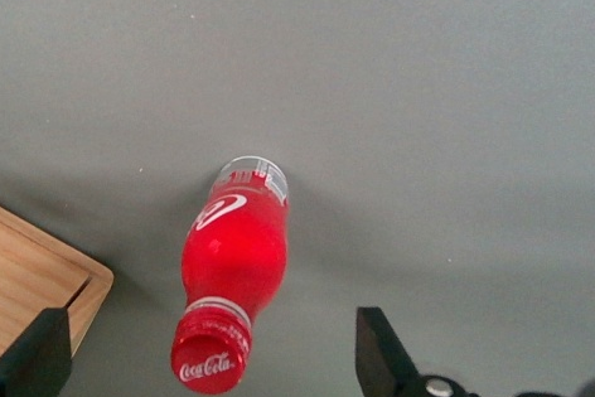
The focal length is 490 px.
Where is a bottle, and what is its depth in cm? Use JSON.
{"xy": [235, 276], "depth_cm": 20.6}
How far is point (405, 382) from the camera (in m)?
0.102
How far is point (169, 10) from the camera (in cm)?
31.8
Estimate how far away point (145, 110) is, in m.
0.337
